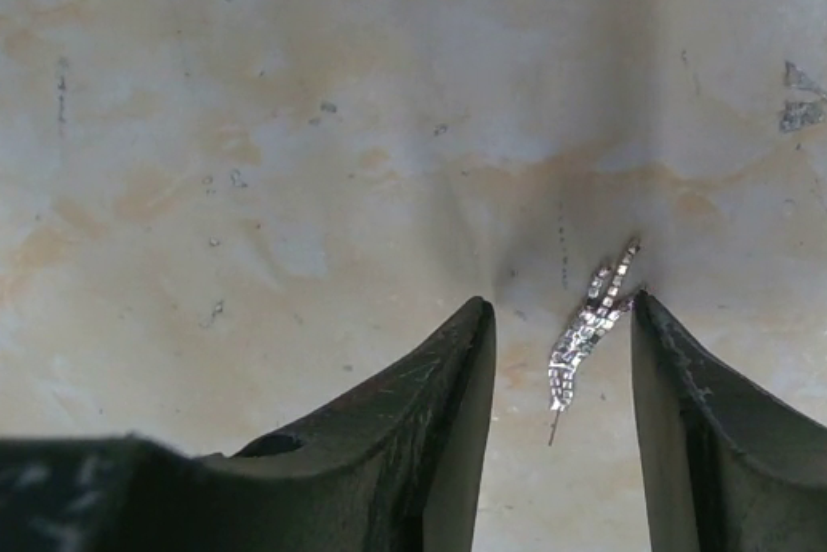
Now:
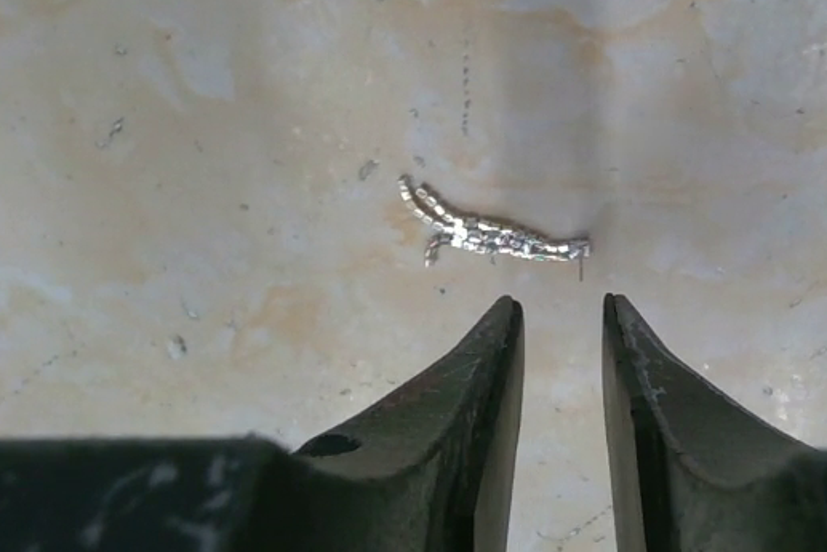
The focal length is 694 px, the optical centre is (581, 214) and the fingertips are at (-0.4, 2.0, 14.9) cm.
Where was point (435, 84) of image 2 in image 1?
[531, 244]
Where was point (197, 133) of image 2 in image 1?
[296, 308]
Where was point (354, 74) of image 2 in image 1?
[446, 243]
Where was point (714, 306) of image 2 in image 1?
out of view
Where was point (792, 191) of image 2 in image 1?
out of view
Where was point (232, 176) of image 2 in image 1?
[334, 342]
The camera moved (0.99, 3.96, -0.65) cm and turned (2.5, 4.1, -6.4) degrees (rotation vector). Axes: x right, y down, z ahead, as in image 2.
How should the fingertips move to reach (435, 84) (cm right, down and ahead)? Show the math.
In image 1: (531, 244)
Lens distortion: small
Corrected for the turn = (531, 244) rotated by (-2.5, -4.1, 6.4) degrees = (476, 266)
Shift in y = 266 − 84 = 182 px
Pixels from centre = 266 − 214 = 52 px
Depth = (focal length × move down − pixels from centre × move ahead) ÷ shift = (694 × 3.96 − 52 × (-0.65)) ÷ 182 = (2748.24 − (-33.8)) ÷ 182 = 2782.04 ÷ 182 = 15.3 cm
Right of the camera = (x − centre x) × depth ÷ focal length = (435 − 581) × 15.3 ÷ 694 = -3.2 cm
Down from the camera = (y − centre y) × depth ÷ focal length = (84 − 214) × 15.3 ÷ 694 = -2.9 cm
Offset = (right, down, depth) − fingertips = (-3.2, -2.9, 15.3) − (-0.4, 2.0, 14.9) = (-2.8, -4.9, 0.4) cm
Would the fingertips close on that exact spot? no
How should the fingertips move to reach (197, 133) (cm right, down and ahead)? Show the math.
In image 1: (296, 308)
Lens distortion: small
Corrected for the turn = (296, 308) rotated by (-2.5, -4.1, 6.4) degrees = (223, 306)
Shift in y = 306 − 133 = 173 px
Pixels from centre = 306 − 214 = 92 px
Depth = (focal length × move down − pixels from centre × move ahead) ÷ shift = (694 × 3.96 − 92 × (-0.65)) ÷ 173 = (2748.24 − (-59.8)) ÷ 173 = 2808.04 ÷ 173 = 16.2 cm
Right of the camera = (x − centre x) × depth ÷ focal length = (197 − 581) × 16.2 ÷ 694 = -9.0 cm
Down from the camera = (y − centre y) × depth ÷ focal length = (133 − 214) × 16.2 ÷ 694 = -1.9 cm
Offset = (right, down, depth) − fingertips = (-9.0, -1.9, 16.2) − (-0.4, 2.0, 14.9) = (-8.6, -3.9, 1.3) cm
Would the fingertips close on that exact spot? no
